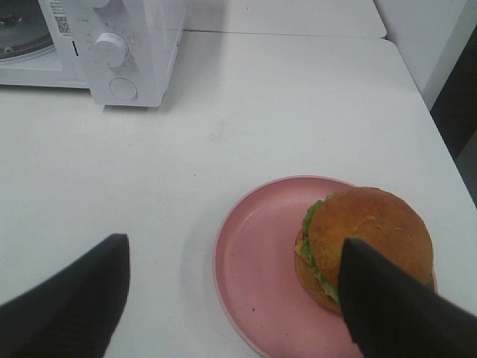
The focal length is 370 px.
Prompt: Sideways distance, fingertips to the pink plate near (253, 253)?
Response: Right: 20 mm

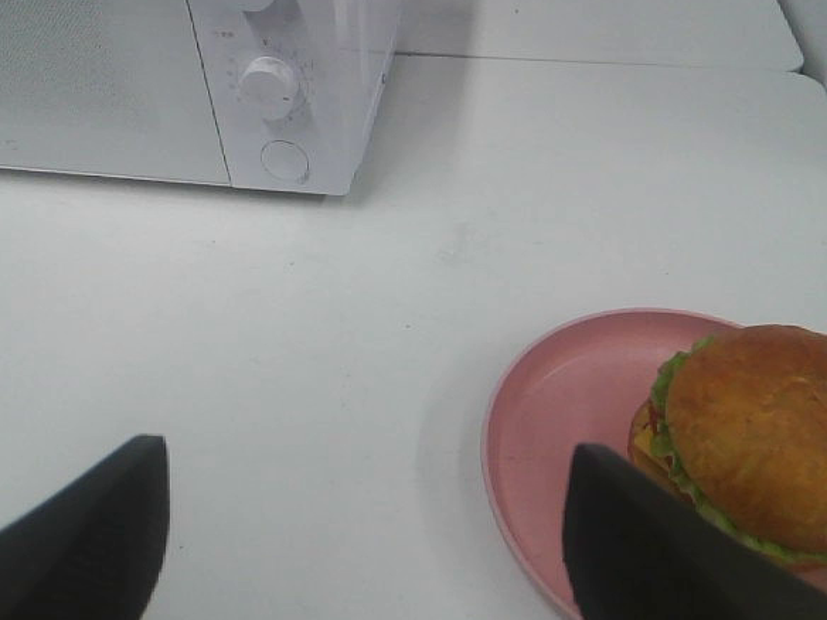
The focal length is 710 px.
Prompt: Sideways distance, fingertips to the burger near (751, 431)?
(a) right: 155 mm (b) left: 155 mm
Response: a

